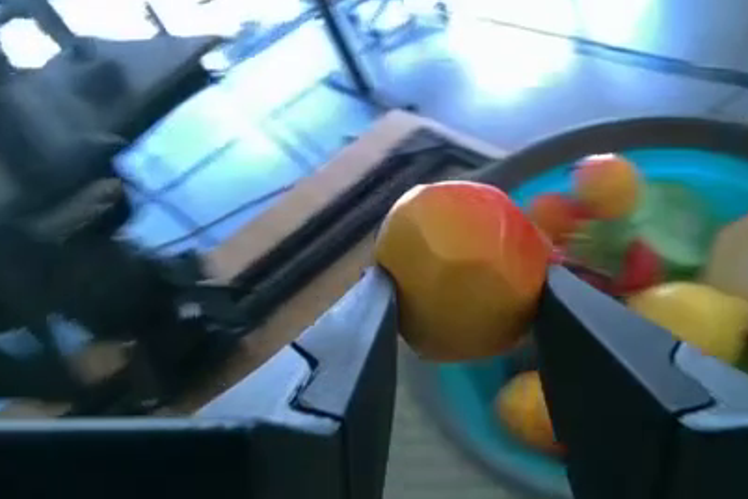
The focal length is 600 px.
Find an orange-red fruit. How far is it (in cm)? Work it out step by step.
Position in the image: (458, 269)
Opposite edges: (435, 182), (501, 353)
Apparent span = √((501 - 435)² + (353 - 182)²) = 183 px
Real span ≈ 3.0 cm
Distance from the camera = focal length × real span / apparent span = 600 × 3.0 / 183 = 9.8 cm
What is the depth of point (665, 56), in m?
2.26
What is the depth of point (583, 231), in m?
0.27
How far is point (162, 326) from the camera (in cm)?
59.6
